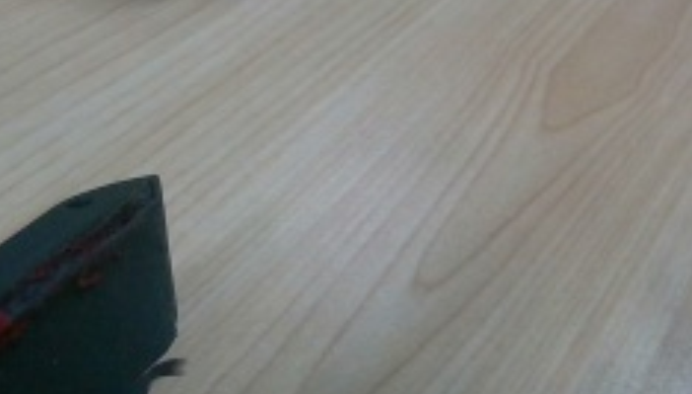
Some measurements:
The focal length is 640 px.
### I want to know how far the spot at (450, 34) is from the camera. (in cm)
~19.0 centimetres

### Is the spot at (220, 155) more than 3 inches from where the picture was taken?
Yep

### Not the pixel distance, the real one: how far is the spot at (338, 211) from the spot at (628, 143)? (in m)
~0.077 metres

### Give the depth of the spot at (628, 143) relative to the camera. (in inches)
~6.3 inches

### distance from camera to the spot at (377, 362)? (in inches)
~4.9 inches

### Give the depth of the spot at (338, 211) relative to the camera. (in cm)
~14.9 centimetres

